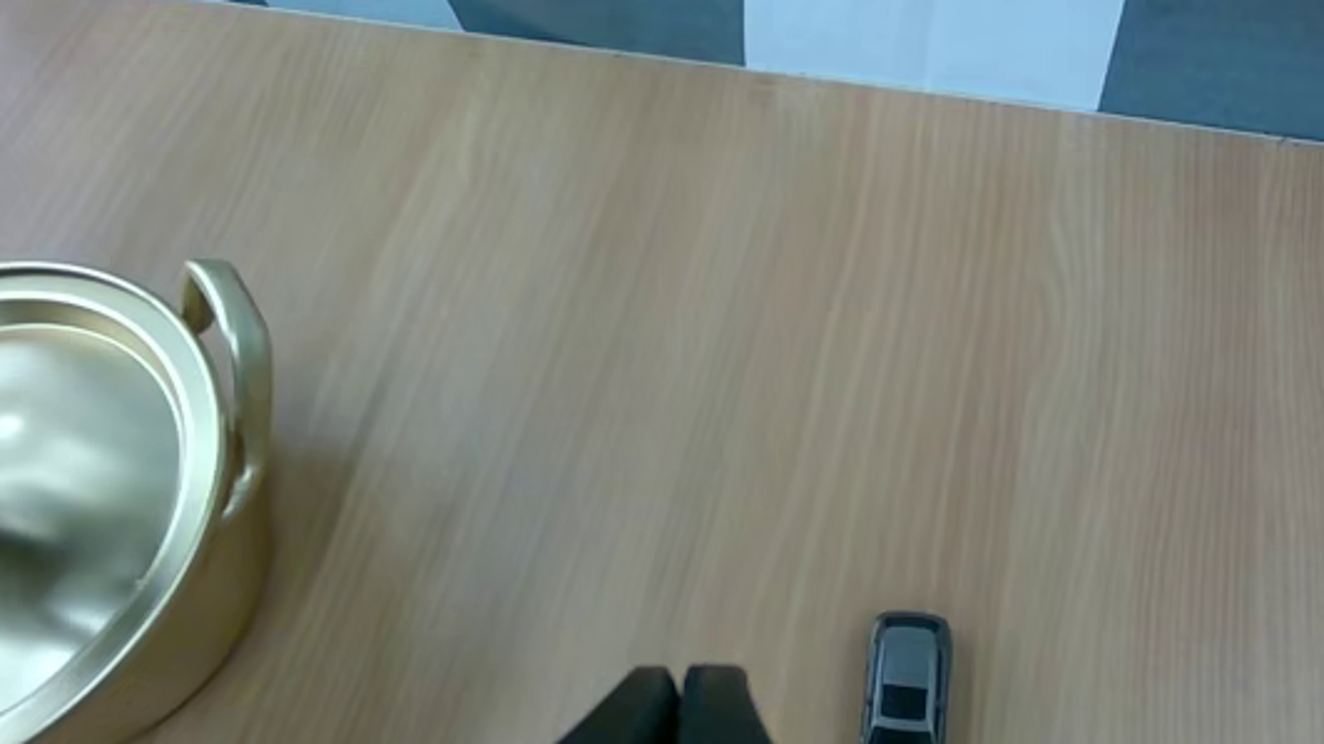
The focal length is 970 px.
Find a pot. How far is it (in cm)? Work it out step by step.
Position in the image: (125, 461)
Edge pixels: (130, 284), (130, 735)
Apparent span = 735 − 284 = 451 px
Physical span ≈ 14.4 cm
Distance from the camera = focal length × physical span ÷ apparent span = 970 × 14.4 ÷ 451 = 31.0 cm
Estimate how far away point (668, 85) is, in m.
0.430
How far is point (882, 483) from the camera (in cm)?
34.7
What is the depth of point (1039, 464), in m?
0.347
